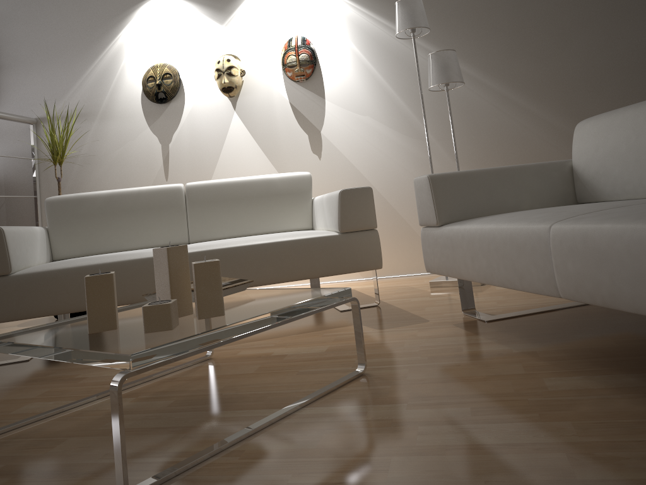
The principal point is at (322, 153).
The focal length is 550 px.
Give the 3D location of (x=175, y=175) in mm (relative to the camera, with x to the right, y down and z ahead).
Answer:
(-1098, 163, 4119)

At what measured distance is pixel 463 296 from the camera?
2.28 metres

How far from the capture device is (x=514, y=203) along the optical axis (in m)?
2.17

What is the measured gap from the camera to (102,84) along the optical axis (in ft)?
14.2

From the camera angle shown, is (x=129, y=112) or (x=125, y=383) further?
(x=129, y=112)

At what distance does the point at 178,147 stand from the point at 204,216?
1239mm

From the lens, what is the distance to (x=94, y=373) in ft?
6.52

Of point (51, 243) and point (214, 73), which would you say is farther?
point (214, 73)

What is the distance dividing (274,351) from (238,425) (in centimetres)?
70

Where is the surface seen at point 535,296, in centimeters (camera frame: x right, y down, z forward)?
(95, 64, 246)

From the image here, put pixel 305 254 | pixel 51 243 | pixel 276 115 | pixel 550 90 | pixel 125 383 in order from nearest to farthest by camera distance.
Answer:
1. pixel 125 383
2. pixel 305 254
3. pixel 51 243
4. pixel 550 90
5. pixel 276 115

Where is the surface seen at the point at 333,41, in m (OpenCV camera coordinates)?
(0.07, -0.80, 3.93)

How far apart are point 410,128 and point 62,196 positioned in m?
2.18

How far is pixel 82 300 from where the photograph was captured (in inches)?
90.3

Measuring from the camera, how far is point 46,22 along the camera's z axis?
4.48m

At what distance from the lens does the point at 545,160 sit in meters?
3.55

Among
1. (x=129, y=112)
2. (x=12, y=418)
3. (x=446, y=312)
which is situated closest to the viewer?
(x=12, y=418)

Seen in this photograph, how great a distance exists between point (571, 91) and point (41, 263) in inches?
127

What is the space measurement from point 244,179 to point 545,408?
224 cm

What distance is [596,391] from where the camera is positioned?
4.13 ft

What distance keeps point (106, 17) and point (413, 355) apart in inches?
146

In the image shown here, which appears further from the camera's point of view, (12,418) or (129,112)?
(129,112)

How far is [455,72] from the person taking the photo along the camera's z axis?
10.1 feet
